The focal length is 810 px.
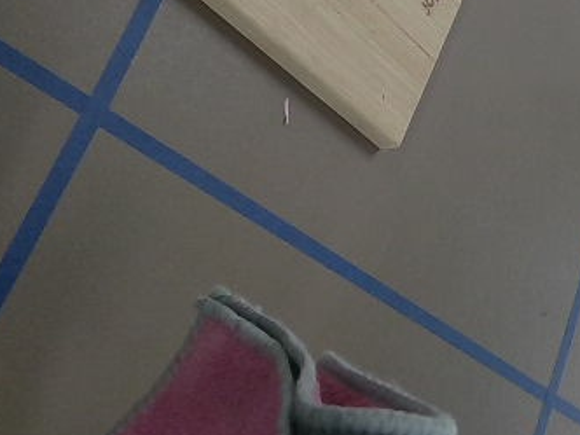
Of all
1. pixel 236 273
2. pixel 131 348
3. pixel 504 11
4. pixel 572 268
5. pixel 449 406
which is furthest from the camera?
pixel 572 268

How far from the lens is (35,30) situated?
0.372 m

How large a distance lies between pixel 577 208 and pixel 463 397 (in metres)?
0.179

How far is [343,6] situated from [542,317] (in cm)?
27.5

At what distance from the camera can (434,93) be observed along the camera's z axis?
0.521 meters

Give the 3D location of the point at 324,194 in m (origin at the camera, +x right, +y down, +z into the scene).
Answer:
(0.020, -0.013, 0.468)

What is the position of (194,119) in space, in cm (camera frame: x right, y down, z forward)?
(-4.9, -5.0, 41.9)

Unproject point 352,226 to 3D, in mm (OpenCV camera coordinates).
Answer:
(37, 5, 479)

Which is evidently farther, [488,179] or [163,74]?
[488,179]

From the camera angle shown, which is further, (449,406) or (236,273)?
(449,406)

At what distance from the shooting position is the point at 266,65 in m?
0.445

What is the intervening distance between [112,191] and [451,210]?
23.5 centimetres

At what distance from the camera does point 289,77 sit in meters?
0.454

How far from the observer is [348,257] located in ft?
1.570

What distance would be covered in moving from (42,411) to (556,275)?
14.99 inches

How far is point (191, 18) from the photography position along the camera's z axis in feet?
1.371

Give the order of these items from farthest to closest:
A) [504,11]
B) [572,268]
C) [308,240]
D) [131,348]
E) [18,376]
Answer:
[572,268]
[504,11]
[308,240]
[131,348]
[18,376]

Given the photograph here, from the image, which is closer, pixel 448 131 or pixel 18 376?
pixel 18 376

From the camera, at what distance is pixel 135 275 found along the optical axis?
0.399m

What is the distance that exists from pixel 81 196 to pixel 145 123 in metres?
0.049

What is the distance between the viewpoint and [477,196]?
0.544 m

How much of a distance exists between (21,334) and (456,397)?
11.34 inches

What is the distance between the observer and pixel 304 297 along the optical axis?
1.507ft
